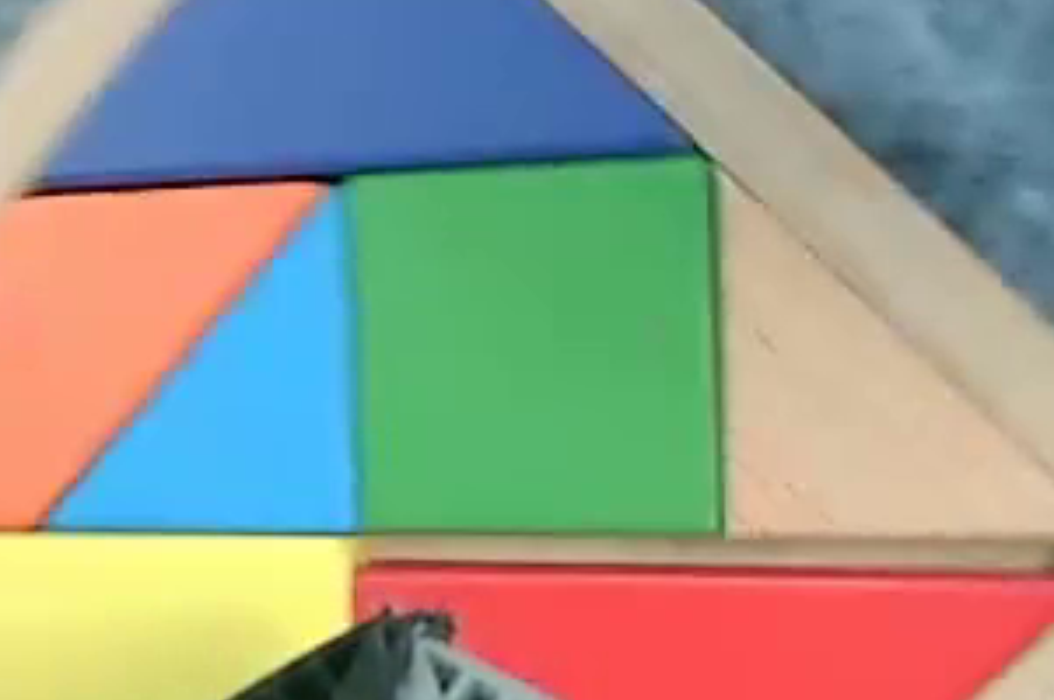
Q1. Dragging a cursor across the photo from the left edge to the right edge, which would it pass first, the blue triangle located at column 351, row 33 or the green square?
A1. the blue triangle

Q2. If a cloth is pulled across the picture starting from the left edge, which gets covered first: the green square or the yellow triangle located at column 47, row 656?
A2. the yellow triangle

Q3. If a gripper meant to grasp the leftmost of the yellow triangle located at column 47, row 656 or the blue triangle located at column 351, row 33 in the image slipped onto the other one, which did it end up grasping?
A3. the blue triangle

